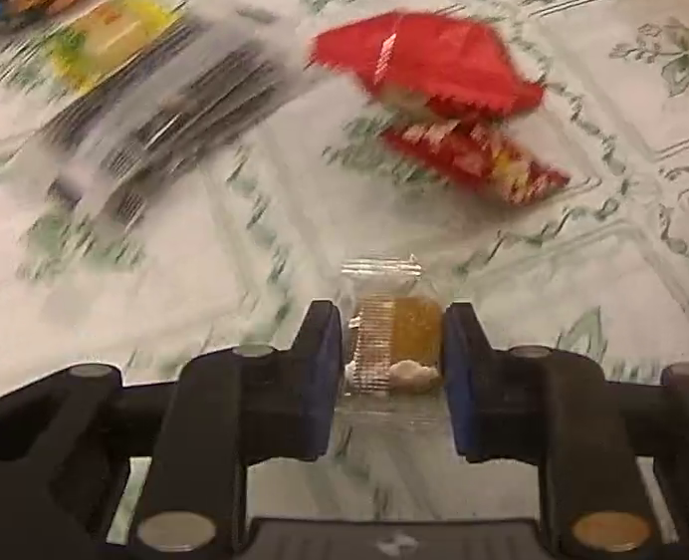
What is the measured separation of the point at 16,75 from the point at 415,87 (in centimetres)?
15.2

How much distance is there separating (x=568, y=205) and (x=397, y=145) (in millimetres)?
54

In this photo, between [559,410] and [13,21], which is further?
[13,21]

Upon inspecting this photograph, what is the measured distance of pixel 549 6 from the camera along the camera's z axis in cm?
24.2

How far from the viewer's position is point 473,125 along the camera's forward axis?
17.8 centimetres

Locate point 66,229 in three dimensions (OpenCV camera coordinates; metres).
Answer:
(-0.080, -0.012, 0.204)

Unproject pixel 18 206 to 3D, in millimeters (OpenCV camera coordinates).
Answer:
(-99, -19, 210)

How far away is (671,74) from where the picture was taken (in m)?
0.22

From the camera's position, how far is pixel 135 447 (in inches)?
3.76

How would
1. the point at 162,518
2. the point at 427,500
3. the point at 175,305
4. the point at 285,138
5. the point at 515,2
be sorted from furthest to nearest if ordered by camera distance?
the point at 515,2
the point at 285,138
the point at 175,305
the point at 427,500
the point at 162,518

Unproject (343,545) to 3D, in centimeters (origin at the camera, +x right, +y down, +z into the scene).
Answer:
(0.0, 2.4, 6.5)

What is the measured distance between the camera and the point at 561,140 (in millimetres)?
211

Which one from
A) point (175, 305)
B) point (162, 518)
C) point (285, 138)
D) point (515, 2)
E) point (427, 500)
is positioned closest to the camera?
point (162, 518)

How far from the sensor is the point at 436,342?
0.15m

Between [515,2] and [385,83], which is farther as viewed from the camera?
[515,2]

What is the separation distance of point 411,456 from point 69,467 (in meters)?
0.10

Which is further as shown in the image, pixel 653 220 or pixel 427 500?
pixel 653 220

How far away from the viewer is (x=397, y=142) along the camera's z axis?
17.8cm

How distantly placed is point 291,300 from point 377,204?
0.122 feet

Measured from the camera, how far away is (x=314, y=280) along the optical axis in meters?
0.19

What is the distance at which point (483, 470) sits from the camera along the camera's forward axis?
163mm

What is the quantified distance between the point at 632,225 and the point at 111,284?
0.466 ft
